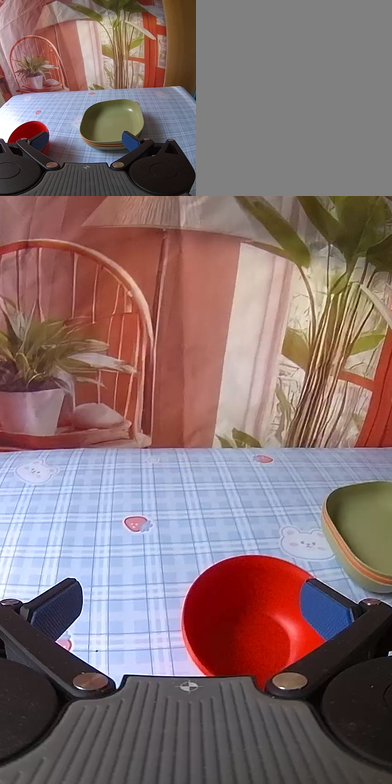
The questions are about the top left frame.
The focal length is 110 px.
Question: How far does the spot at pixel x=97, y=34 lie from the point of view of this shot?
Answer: 17.2 inches

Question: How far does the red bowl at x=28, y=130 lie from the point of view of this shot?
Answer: 10.1 inches

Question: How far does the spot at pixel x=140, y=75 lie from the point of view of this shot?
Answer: 19.5 inches

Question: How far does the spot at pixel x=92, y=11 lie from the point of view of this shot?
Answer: 14.8 inches

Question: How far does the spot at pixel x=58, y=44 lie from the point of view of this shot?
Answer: 18.9 inches

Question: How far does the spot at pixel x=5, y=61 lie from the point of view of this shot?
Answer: 22.4 inches

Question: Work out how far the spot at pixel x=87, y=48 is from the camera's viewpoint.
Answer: 19.0 inches

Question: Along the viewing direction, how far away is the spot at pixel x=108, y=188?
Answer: 1.5 inches

